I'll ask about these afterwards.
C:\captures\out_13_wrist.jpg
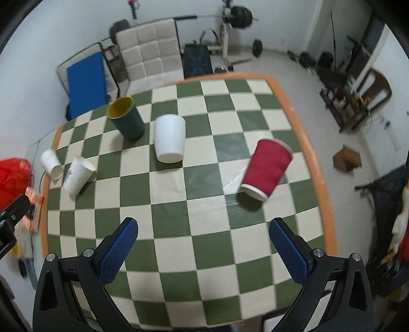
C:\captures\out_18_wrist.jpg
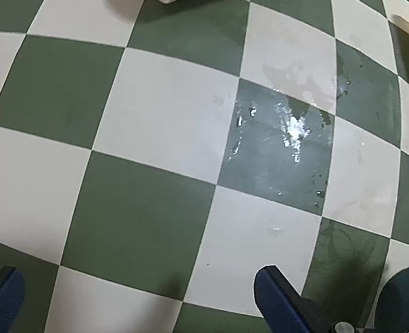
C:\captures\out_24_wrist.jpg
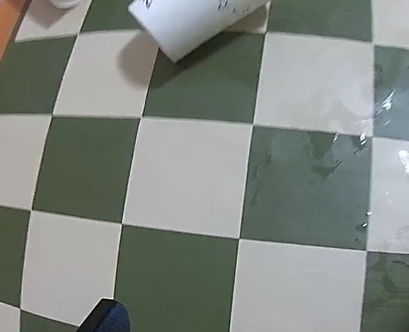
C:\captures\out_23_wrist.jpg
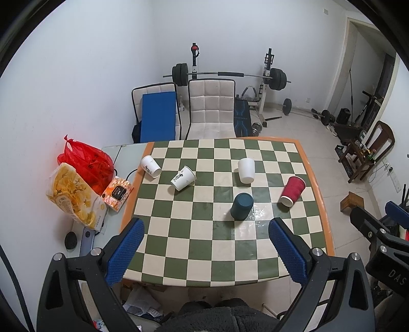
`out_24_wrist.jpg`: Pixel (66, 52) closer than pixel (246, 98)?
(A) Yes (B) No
B

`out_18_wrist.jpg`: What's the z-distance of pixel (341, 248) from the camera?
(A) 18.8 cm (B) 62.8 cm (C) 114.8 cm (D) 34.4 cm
A

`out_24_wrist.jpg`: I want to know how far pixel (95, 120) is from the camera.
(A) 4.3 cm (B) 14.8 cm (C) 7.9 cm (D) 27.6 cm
D

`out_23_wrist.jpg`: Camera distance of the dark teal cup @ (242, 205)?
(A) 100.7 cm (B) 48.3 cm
B

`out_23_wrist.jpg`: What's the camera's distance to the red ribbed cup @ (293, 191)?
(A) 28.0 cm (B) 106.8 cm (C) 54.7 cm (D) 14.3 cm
C

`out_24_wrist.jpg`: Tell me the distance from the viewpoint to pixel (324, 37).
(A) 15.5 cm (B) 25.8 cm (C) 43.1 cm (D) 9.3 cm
B

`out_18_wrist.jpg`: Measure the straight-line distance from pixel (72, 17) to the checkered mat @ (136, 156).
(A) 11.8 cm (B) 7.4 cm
A

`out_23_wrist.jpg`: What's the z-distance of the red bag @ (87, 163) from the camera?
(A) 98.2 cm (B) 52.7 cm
B

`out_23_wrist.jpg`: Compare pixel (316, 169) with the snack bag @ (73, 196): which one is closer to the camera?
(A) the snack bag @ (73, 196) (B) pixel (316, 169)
A

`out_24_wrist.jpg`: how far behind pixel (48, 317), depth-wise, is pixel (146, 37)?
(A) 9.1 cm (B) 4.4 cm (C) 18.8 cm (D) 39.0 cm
B

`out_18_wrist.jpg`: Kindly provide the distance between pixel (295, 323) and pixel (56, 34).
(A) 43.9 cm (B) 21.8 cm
B

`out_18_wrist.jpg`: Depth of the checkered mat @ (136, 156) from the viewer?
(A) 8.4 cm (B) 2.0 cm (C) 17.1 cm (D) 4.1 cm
C

